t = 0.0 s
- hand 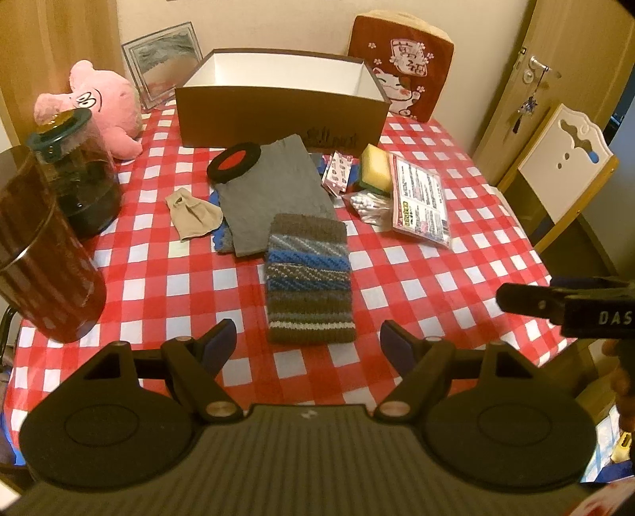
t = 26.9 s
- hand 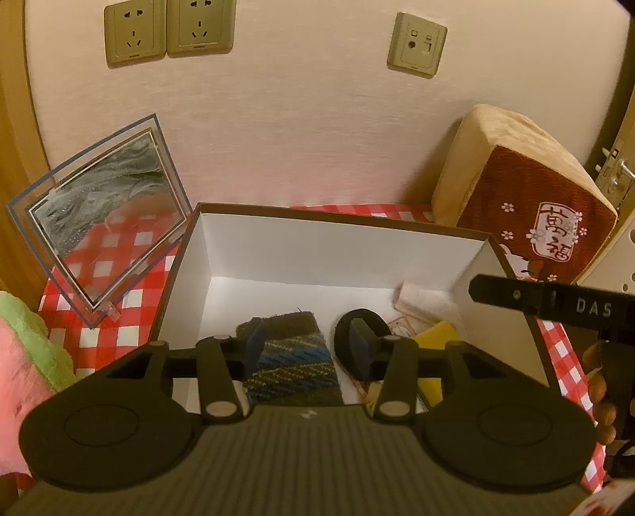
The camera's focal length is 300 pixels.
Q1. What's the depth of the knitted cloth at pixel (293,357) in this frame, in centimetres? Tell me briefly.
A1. It's roughly 28.5 centimeters from the lens.

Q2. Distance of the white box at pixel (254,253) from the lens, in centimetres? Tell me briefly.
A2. I'd estimate 33.6 centimeters.

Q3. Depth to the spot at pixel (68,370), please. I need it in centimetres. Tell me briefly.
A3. The depth is 19.8 centimeters.

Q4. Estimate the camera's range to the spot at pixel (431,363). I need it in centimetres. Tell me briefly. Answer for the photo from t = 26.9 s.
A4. The depth is 8.7 centimeters.

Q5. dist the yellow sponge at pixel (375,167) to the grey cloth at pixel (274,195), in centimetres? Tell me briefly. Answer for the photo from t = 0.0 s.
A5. About 15.1 centimeters.

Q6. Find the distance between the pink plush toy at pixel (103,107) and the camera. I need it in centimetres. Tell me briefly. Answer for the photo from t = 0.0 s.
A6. Approximately 35.2 centimeters.

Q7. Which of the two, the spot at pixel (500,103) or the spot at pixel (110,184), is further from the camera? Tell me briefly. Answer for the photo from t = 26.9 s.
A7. The spot at pixel (500,103).

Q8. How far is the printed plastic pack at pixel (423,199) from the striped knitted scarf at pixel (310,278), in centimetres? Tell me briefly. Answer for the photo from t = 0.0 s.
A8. Straight line: 21.6 centimeters.

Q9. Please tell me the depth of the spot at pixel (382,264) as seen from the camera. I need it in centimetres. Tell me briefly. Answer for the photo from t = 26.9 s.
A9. Close to 35.3 centimeters.

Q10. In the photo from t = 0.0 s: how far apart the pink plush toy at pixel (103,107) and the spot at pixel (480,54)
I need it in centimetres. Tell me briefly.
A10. approx 113.3 centimeters

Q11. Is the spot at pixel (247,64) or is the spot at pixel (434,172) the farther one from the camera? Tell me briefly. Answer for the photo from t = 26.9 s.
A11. The farther one is the spot at pixel (434,172).

